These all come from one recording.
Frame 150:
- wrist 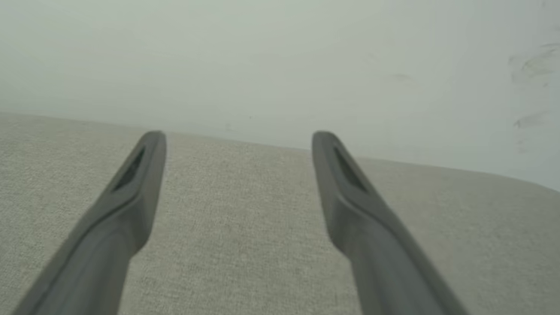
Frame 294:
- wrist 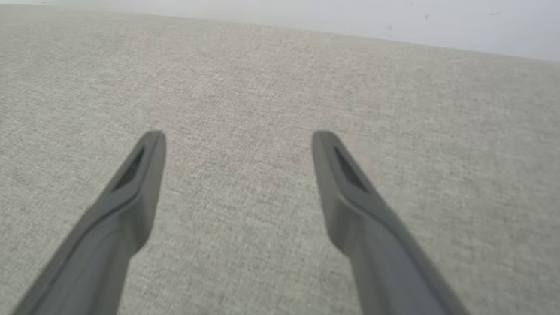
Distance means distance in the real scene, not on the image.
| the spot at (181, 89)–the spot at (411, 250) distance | 7.8 inches |
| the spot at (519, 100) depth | 9.4 inches |
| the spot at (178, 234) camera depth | 6.1 inches |
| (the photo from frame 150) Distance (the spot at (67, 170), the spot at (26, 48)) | 15.2 inches |
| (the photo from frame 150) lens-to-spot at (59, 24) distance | 22.3 inches |
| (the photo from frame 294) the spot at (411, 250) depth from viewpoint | 3.0 inches |
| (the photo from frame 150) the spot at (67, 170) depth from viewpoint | 14.2 inches |
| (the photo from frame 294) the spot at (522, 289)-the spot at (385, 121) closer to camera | The spot at (522, 289) |
